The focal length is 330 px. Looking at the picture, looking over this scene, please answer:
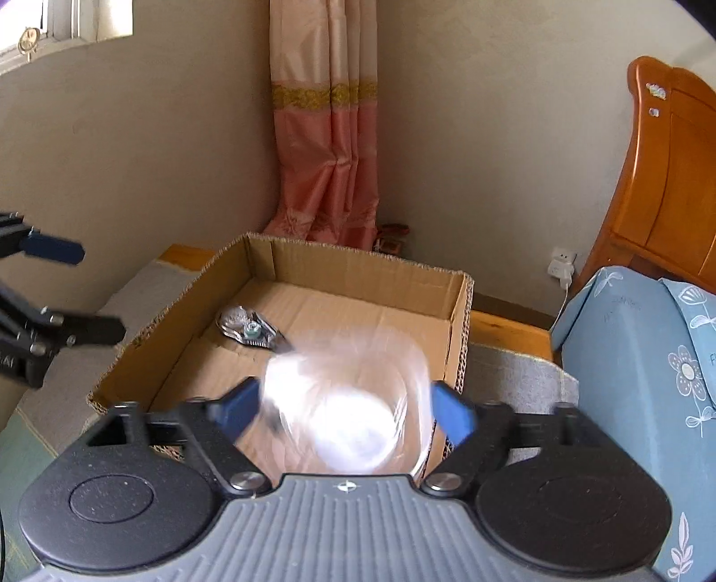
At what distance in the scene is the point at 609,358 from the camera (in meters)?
0.553

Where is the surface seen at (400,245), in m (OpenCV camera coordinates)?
(0.178, -0.201, 1.058)

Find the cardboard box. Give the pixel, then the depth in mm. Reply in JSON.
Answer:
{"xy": [372, 269], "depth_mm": 339}

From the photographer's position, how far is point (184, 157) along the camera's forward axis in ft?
1.678

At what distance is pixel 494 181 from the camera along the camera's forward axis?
2.876 ft

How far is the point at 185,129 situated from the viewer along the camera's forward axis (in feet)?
1.596

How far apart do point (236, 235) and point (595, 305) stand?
92.0cm

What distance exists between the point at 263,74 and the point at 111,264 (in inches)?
20.99

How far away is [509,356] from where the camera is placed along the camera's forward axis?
0.328 meters

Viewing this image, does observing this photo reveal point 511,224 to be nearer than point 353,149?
No

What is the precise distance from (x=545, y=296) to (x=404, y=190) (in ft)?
2.047

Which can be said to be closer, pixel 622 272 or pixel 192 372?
pixel 192 372

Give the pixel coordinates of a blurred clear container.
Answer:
(354, 403)

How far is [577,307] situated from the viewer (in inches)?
30.47

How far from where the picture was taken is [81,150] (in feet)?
1.023

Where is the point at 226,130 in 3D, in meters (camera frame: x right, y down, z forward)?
(-0.246, -0.365, 0.586)

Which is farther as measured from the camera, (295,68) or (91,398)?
(295,68)

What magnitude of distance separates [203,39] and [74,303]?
504 millimetres

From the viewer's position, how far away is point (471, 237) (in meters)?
1.018
